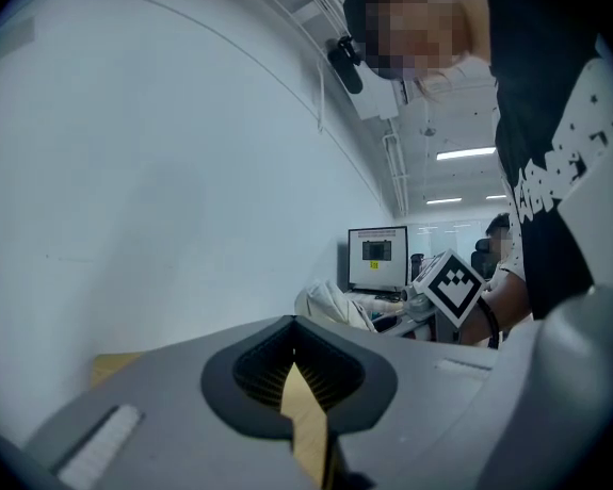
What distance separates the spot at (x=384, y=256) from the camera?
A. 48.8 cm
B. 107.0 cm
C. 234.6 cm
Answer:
B
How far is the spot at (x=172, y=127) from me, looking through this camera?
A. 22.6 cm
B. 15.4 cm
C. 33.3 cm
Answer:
C
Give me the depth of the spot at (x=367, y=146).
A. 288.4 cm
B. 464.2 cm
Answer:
A
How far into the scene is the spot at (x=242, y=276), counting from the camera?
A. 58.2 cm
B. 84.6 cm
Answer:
A
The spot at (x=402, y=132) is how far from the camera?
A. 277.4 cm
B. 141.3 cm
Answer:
A
